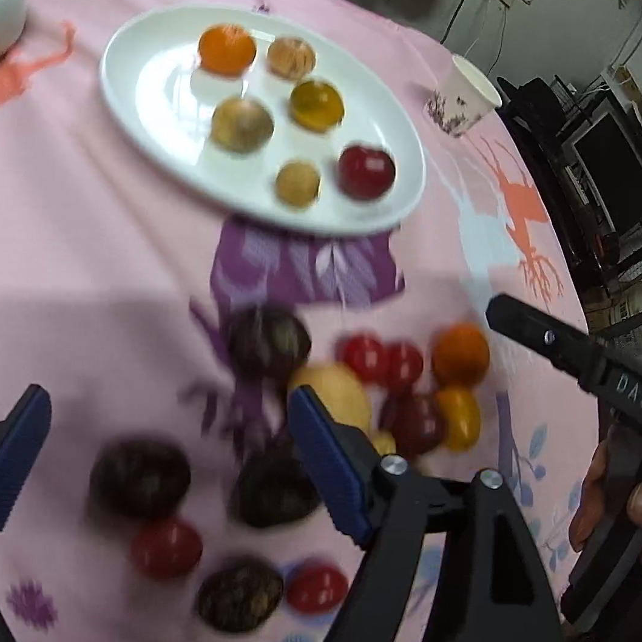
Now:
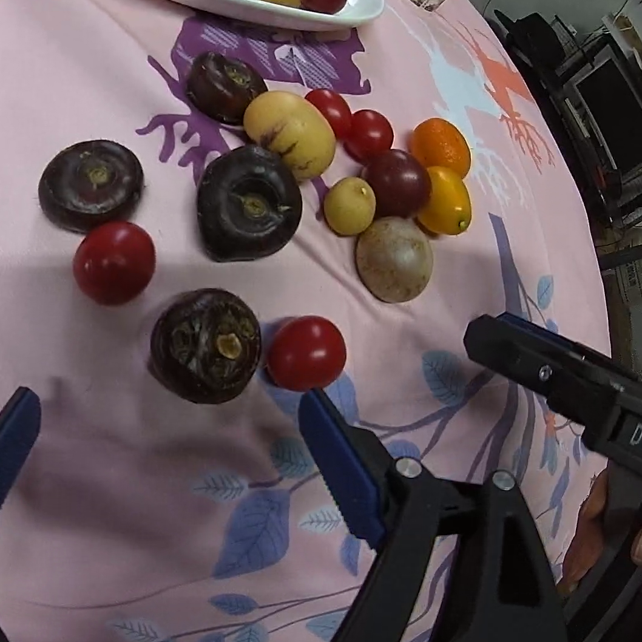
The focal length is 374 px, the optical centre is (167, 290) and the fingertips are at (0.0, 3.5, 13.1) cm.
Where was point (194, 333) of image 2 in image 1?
[232, 598]
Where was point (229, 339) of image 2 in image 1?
[260, 598]
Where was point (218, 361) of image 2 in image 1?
[251, 614]
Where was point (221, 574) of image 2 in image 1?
out of view
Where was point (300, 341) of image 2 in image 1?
[314, 586]
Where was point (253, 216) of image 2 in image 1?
[288, 501]
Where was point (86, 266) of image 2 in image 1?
[143, 555]
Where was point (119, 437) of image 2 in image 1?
out of view
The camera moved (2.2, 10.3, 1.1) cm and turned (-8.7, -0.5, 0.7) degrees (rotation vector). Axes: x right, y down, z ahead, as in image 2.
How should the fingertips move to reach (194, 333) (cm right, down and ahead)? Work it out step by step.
Match in image 1: (232, 598)
Lens distortion: too large to triangulate
Estimated depth: about 12.9 cm
Right of the camera = (x - centre x) * depth / focal length = (194 - 167) * 12.9 / 374 = 0.9 cm
Down from the camera = (y - centre y) * depth / focal length = (333 - 290) * 12.9 / 374 = 1.5 cm
From the fingertips = (right, down, depth) - fingertips = (0.9, 1.5, 12.9) - (0.0, 3.5, 13.1) = (0.9, -2.0, -0.2) cm
Between the fingers? no
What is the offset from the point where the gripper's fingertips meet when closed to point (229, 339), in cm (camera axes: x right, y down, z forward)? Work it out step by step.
Match in image 1: (260, 598)
Lens distortion: too large to triangulate
Estimated depth: about 13.2 cm
Right of the camera = (x - centre x) * depth / focal length = (229 - 167) * 13.2 / 374 = 2.2 cm
Down from the camera = (y - centre y) * depth / focal length = (339 - 290) * 13.2 / 374 = 1.7 cm
From the fingertips = (right, down, depth) - fingertips = (2.2, 1.7, 13.2) - (0.0, 3.5, 13.1) = (2.2, -1.8, 0.1) cm
Between the fingers? maybe
